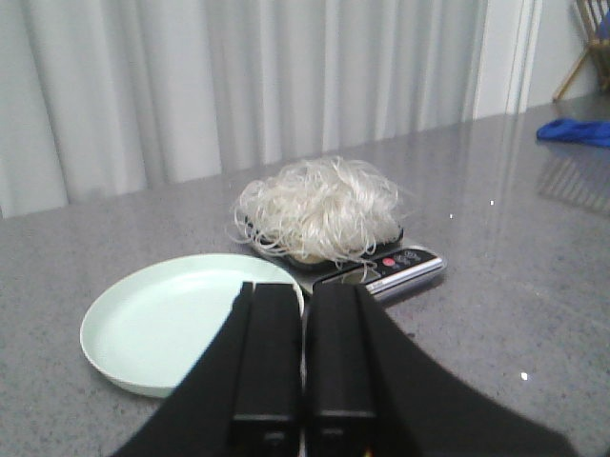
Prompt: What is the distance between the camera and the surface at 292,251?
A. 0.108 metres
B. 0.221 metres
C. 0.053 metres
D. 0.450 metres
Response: D

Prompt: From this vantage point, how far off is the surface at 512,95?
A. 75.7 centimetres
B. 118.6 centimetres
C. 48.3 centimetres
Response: B

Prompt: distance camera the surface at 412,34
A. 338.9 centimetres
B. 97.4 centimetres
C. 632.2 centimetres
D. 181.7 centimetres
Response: B

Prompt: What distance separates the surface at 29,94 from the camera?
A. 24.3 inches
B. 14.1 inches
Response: A

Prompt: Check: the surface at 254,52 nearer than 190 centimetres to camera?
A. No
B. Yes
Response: B

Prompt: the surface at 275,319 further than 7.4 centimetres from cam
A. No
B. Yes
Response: B

